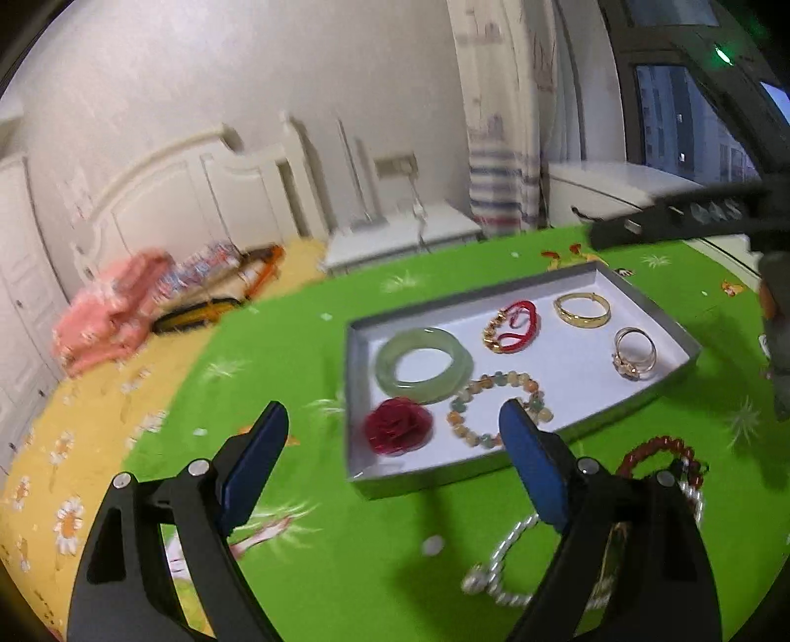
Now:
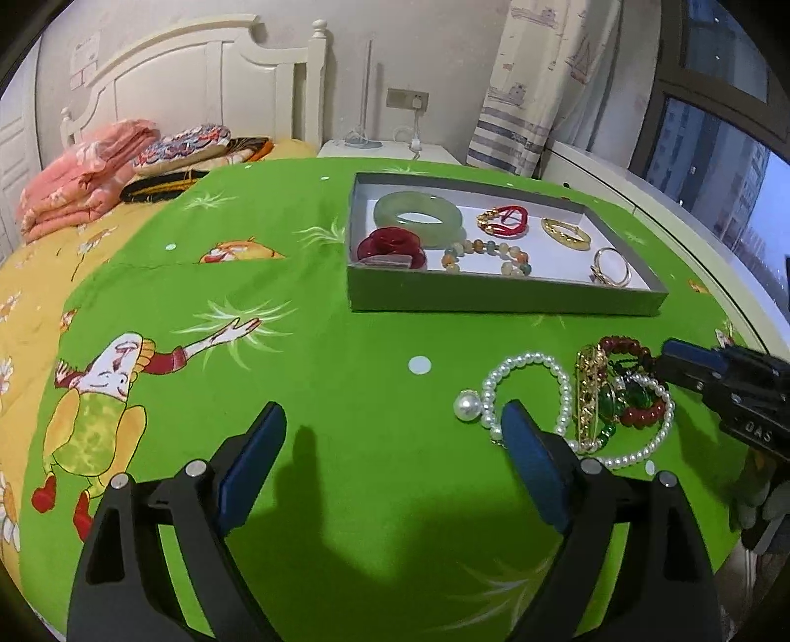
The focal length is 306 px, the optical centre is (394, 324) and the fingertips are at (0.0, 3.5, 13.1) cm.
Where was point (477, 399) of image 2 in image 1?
[484, 573]
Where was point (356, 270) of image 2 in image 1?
[356, 482]
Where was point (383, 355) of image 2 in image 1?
[398, 543]
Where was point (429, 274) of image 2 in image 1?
[429, 468]
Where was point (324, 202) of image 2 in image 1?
[328, 356]
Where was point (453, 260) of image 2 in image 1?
[459, 419]
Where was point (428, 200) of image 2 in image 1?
[426, 335]
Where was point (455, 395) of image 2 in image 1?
[464, 572]
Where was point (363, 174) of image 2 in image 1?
[356, 321]
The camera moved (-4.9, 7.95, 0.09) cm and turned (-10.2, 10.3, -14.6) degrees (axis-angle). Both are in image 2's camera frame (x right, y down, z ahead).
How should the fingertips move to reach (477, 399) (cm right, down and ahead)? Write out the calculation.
In image 1: (484, 573)
Lens distortion: significant, but it mostly cancels in the depth
With the camera's turn undone = (484, 573) rotated by (10.2, -10.3, 14.6) degrees = (370, 496)
Disparity in x = 370 − 477 = -107 px
Pixels from centre = 370 − 394 = -24 px
Depth = (focal length × move right − pixels from centre × move ahead) ÷ disparity = (306 × (-4.9) − (-24) × 0.09) ÷ (-107) = (-1499.4 − (-2.16)) ÷ (-107) = -1497.24 ÷ (-107) = 14.0 cm
Right of the camera ≈ 4.0 cm
Down from the camera ≈ 3.6 cm
From the fingertips = (right, down, depth) − fingertips = (4.0, 3.6, 14.0) − (0.0, 3.5, 13.1) = (4.0, 0.1, 0.9) cm
Would the fingertips close on that exact spot? maybe
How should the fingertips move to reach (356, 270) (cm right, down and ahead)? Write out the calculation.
In image 1: (356, 482)
Lens distortion: too large to triangulate
Depth ≈ 16.3 cm
Right of the camera = (x − centre x) × depth ÷ focal length = (356 − 394) × 16.3 ÷ 306 = -2.0 cm
Down from the camera = (y − centre y) × depth ÷ focal length = (270 − 324) × 16.3 ÷ 306 = -2.9 cm
From the fingertips = (right, down, depth) − fingertips = (-2.0, -2.9, 16.3) − (0.0, 3.5, 13.1) = (-2.0, -6.4, 3.2) cm
Would the fingertips close on that exact spot? no
